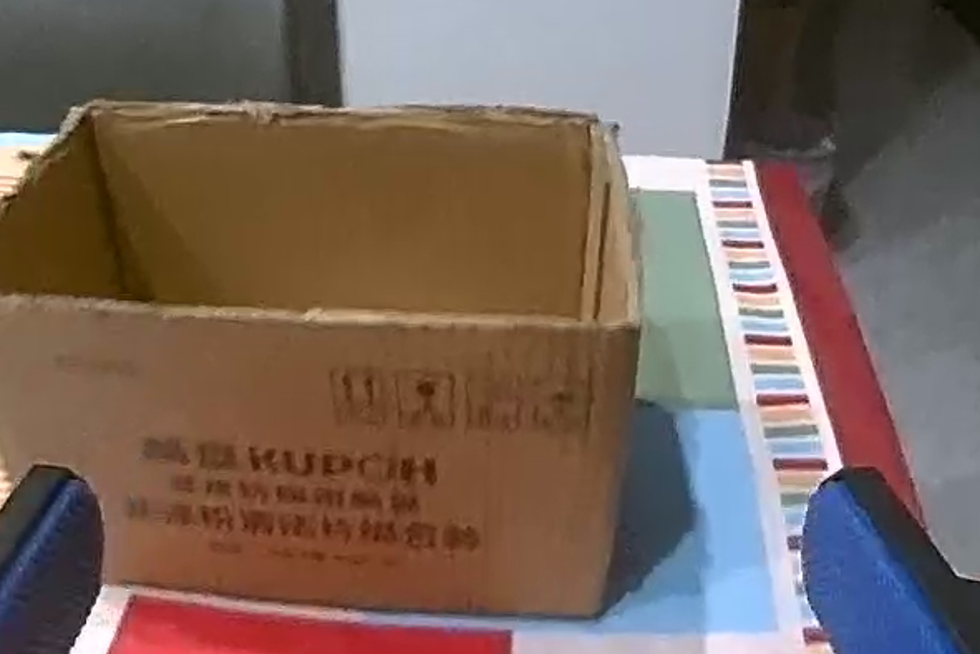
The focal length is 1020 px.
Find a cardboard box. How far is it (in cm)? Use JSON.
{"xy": [322, 351], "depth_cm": 30.9}
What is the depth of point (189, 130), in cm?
43.7
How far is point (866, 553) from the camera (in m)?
0.101
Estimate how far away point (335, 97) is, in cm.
158.0
